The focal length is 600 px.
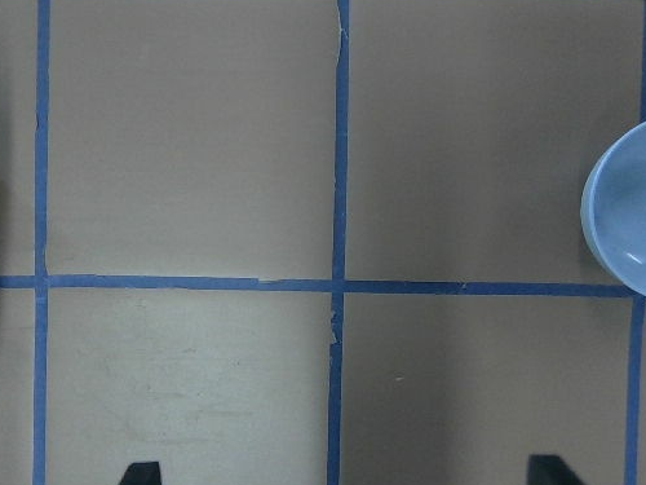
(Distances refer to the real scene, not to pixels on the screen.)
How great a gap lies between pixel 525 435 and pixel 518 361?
6.0 cm

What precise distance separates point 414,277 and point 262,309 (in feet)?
0.409

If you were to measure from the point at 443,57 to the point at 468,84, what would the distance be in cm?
2.9

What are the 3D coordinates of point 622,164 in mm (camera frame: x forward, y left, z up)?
(473, -230, 60)

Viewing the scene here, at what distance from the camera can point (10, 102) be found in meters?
0.474

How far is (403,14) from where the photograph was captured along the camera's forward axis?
482mm

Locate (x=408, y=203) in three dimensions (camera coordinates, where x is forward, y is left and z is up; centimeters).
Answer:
(48.4, -6.9, 3.1)

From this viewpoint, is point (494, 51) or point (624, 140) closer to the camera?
point (624, 140)

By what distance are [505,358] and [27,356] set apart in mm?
388

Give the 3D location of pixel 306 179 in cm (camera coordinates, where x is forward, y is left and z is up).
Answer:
(48.1, 1.3, 5.1)

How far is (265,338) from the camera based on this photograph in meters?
0.481

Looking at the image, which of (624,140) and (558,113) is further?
(558,113)

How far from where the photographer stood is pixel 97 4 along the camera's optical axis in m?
0.475

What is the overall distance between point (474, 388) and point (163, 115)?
1.095 feet

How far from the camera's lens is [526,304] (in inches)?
19.21

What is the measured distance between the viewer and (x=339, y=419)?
1.587 ft

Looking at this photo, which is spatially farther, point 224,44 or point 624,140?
point 224,44

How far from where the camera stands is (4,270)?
0.475 metres

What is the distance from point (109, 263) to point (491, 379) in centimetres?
32.3

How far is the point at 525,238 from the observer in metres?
0.487

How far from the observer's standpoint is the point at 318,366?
48.3 cm
